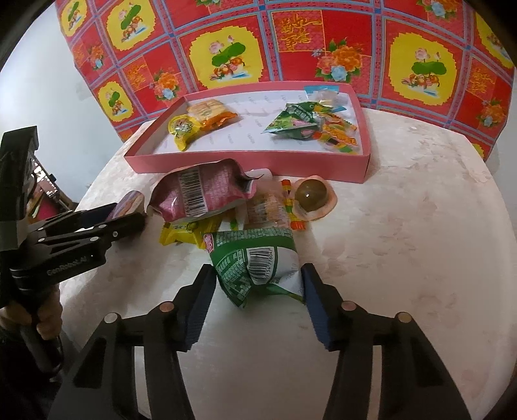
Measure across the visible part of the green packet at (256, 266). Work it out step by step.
Physical span ≈ 4.6 cm
Edge pixels: (216, 270), (299, 262)
Span in pixels = √((299 - 216)² + (270 - 262)²) = 83 px
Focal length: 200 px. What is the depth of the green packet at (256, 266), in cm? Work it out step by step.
Depth = focal length × physical span / span in pixels = 200 × 4.6 / 83 = 11.1 cm
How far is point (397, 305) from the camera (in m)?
0.10
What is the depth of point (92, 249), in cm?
10.0
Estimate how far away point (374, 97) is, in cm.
21.9
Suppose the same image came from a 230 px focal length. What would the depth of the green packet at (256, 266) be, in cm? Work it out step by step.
Depth = focal length × physical span / span in pixels = 230 × 4.6 / 83 = 12.7 cm
